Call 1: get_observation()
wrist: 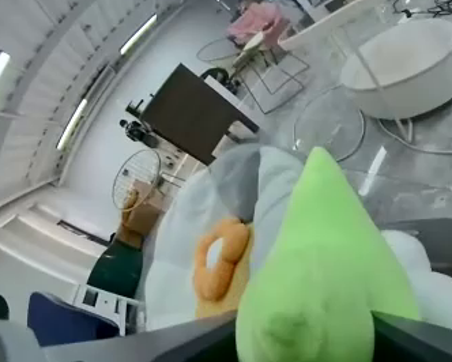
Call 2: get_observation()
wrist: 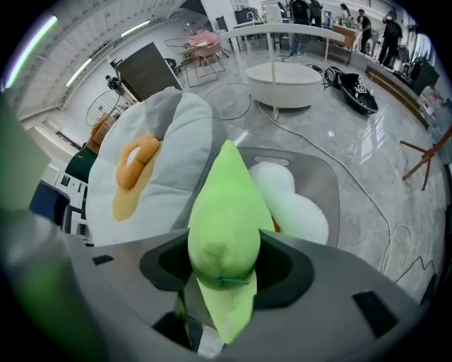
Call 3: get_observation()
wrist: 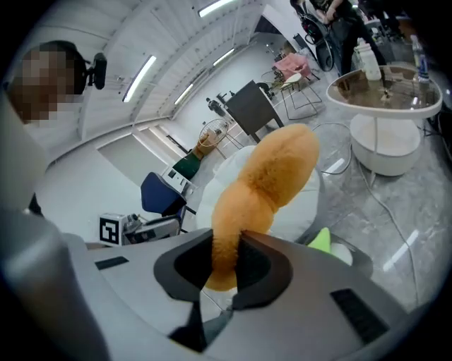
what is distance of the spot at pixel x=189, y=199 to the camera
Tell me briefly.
It's roughly 214.0 centimeters from the lens.
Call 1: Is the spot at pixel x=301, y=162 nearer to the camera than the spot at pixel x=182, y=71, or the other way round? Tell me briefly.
The spot at pixel x=301, y=162 is closer.
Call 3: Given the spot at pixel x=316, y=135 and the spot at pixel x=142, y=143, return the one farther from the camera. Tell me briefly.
Farther: the spot at pixel x=142, y=143
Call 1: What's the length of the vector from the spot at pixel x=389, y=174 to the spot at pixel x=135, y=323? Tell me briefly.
My estimate is 277.7 centimeters.
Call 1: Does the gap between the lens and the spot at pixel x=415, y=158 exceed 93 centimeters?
No.
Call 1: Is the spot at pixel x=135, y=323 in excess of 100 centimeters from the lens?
Yes.
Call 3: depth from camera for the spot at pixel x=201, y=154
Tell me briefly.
The spot at pixel x=201, y=154 sits about 399.6 centimeters away.
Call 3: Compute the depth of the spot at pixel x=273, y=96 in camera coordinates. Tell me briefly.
297.7 centimeters, roughly.
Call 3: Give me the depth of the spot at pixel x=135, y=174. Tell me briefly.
It's about 216.7 centimeters away.
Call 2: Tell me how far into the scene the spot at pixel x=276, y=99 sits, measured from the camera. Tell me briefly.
44.8 centimeters.
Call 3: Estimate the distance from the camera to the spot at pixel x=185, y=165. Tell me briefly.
Maybe 300.4 centimeters.
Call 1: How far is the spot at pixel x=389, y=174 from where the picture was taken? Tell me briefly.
That's 48.5 centimeters.
